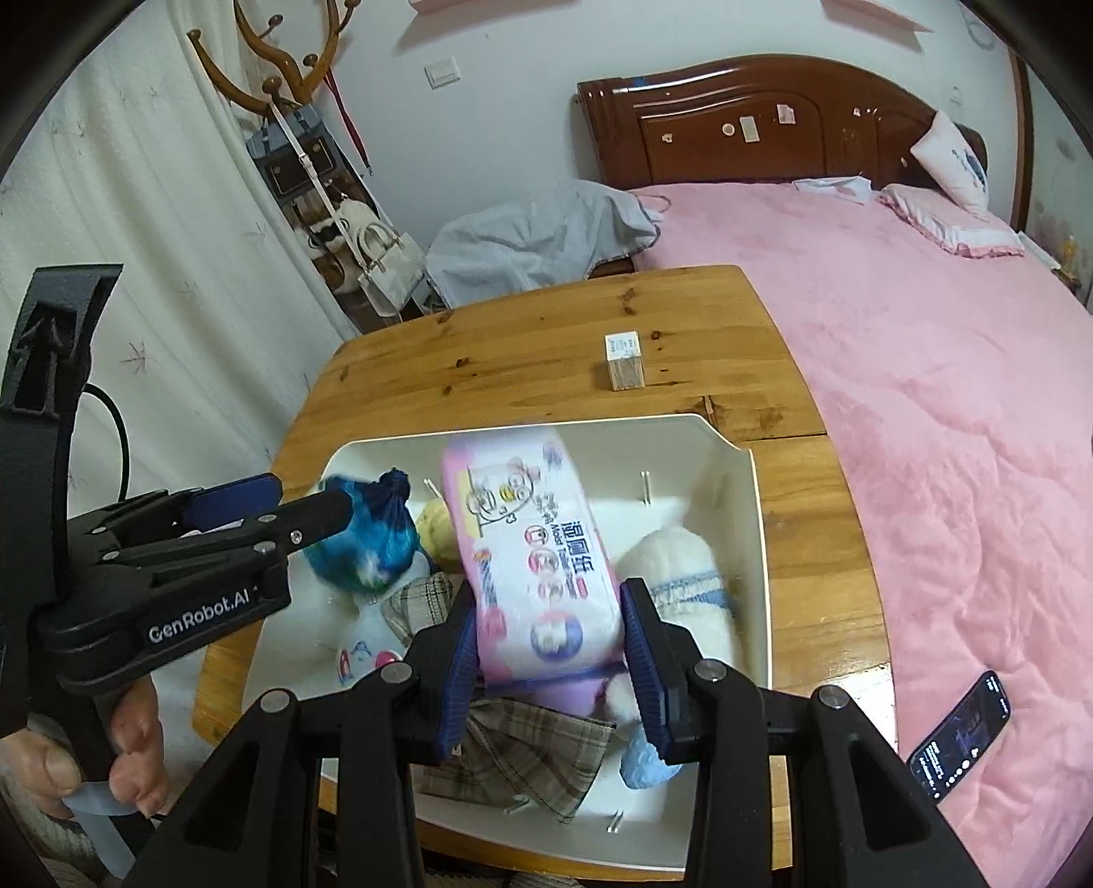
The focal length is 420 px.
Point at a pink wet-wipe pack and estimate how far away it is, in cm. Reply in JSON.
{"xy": [537, 565], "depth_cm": 10.5}
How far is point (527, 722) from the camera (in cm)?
17.9
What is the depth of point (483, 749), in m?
0.192
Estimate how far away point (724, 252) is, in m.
0.698
